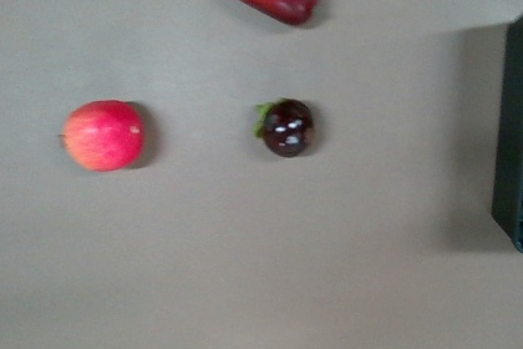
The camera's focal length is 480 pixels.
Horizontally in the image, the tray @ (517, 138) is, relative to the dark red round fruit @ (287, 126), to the right.
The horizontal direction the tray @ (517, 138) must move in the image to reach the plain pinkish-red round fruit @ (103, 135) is left.
